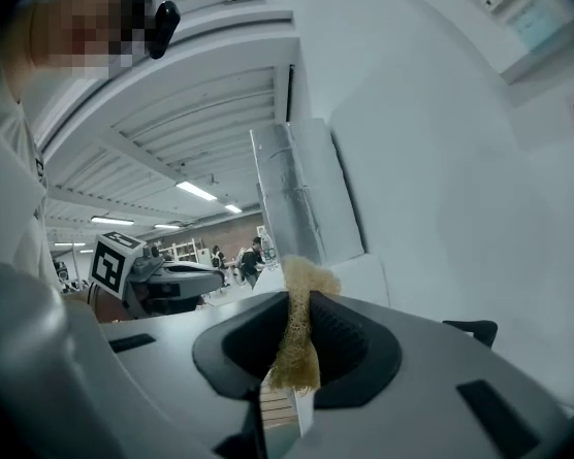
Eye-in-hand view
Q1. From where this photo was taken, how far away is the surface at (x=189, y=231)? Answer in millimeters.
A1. I'd estimate 5791 millimeters.

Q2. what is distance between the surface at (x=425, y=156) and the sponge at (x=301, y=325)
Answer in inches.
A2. About 15.9 inches, straight-line.

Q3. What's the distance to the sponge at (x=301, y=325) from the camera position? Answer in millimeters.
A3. About 101 millimeters from the camera.

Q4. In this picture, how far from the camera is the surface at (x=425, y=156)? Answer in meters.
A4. 0.248 meters.

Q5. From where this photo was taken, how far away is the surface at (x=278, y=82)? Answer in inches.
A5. About 39.3 inches.

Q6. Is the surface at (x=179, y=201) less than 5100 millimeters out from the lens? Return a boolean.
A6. true

